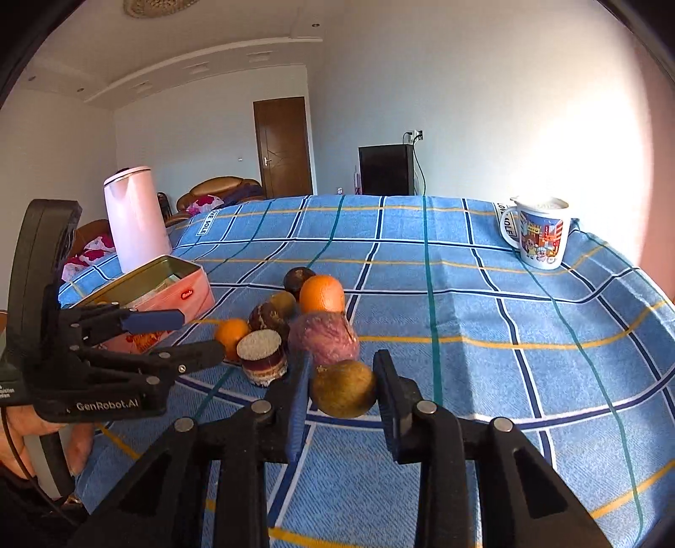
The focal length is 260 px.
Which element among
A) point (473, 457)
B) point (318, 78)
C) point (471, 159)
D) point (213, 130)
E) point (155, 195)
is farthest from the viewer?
point (213, 130)

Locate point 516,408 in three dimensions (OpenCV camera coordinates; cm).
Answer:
(11.9, 7.9, 13.2)

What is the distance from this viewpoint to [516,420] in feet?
0.407

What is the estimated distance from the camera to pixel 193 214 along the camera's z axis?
3038 mm

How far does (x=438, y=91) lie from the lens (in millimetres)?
1161

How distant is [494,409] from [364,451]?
8.7 cm

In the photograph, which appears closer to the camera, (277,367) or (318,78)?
(277,367)

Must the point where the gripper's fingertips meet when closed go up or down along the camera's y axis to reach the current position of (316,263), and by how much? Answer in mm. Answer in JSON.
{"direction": "up", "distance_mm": 74}

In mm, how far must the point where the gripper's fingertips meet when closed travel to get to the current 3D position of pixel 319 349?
28

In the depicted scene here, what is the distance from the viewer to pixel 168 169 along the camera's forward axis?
3.263 meters

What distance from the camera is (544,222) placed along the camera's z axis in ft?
0.868

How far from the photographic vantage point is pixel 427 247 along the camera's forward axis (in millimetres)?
378

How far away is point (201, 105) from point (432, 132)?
3881 millimetres

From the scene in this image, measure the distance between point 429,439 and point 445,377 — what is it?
0.367ft

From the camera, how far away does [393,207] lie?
1.453ft

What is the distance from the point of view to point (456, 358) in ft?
0.575

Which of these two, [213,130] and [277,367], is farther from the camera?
[213,130]

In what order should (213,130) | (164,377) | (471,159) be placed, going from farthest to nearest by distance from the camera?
1. (213,130)
2. (471,159)
3. (164,377)

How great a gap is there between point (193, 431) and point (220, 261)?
0.385 m

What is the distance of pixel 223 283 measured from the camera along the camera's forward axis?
1.069 ft

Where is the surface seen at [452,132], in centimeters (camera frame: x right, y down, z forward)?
(65.7, -92.6, 121.4)

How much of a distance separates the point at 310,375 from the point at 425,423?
0.053 meters

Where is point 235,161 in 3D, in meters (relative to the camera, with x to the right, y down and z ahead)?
(-1.749, -2.159, 3.688)

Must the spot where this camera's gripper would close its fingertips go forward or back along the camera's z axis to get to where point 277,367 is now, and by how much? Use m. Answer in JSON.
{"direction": "forward", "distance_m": 0.042}

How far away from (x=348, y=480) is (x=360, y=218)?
408 mm

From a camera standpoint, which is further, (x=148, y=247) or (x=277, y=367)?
(x=148, y=247)

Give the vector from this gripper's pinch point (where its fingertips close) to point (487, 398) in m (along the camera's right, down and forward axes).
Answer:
(0.096, 0.035, 0.011)
